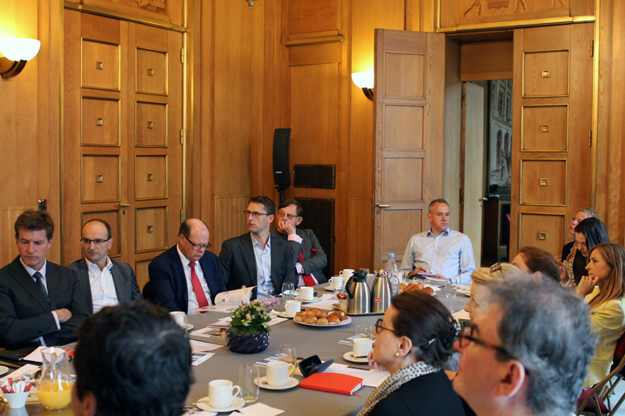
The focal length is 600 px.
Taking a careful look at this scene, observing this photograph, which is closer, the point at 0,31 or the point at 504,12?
the point at 0,31

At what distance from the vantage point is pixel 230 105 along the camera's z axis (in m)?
7.04

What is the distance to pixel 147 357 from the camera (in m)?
1.03

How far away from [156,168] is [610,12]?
485 centimetres

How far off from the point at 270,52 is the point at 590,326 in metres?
6.73

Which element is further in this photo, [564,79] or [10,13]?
[564,79]

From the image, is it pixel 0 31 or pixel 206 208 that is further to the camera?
pixel 206 208

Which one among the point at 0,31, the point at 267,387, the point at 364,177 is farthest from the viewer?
the point at 364,177

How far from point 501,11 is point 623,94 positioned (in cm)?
151

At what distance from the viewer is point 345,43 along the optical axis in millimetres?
7113

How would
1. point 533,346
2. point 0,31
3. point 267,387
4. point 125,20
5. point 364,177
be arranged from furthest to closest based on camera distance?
point 364,177 → point 125,20 → point 0,31 → point 267,387 → point 533,346

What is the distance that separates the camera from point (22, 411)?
1.90m

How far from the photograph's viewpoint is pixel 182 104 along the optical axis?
657 centimetres

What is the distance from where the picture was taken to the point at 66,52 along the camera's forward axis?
5492mm

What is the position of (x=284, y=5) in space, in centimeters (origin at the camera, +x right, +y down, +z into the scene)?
(-34, -251, 740)

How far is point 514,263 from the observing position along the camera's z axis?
11.3 feet

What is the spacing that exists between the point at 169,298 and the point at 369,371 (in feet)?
5.52

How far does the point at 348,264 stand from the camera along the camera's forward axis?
23.6 ft

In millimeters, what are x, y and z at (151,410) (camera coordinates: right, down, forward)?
(-279, 350, 1035)

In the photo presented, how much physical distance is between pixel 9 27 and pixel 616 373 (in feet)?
16.0

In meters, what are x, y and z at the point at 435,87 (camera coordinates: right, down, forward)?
(1.35, -1.33, 6.57)

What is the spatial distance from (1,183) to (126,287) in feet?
6.11

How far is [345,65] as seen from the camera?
7.14m
